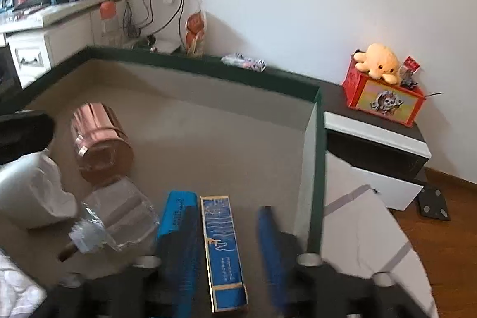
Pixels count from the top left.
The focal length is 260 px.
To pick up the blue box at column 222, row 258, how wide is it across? 1.9 centimetres
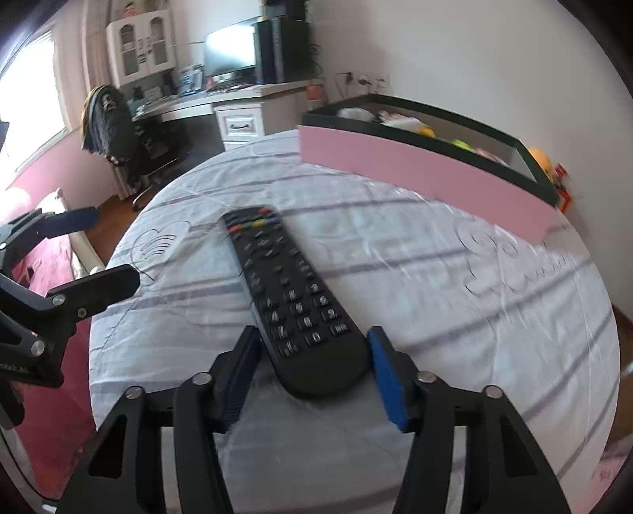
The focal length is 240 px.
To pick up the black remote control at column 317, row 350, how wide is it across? 4.0 centimetres
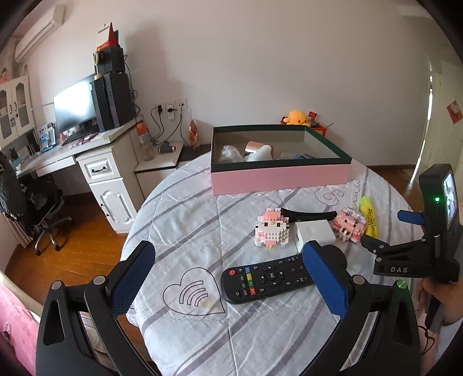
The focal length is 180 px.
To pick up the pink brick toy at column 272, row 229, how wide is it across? 4.3 centimetres
